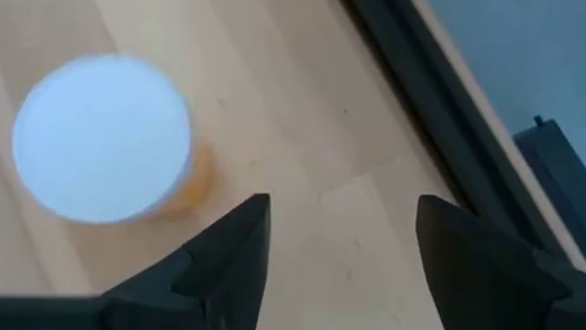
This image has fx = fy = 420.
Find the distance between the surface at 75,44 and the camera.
approx. 0.183 metres
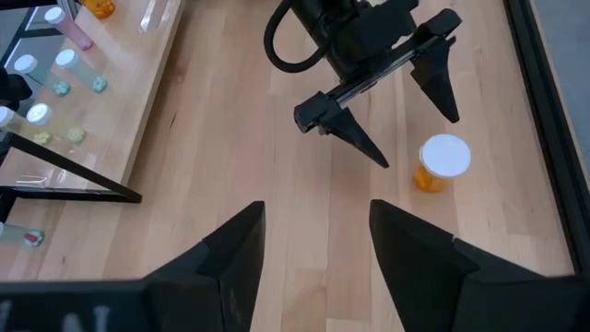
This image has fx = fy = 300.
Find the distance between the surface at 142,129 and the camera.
approx. 0.409 metres
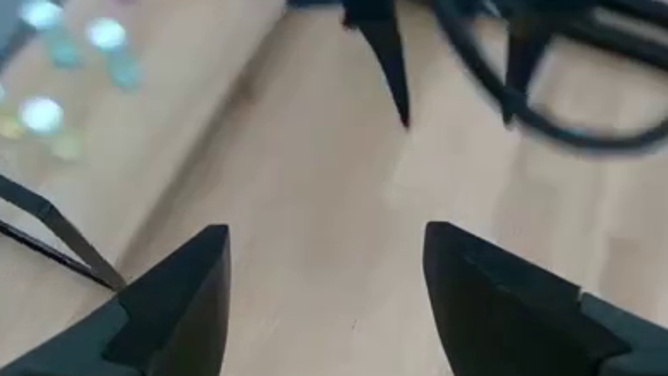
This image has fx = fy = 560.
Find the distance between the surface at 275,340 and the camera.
approx. 0.446 metres
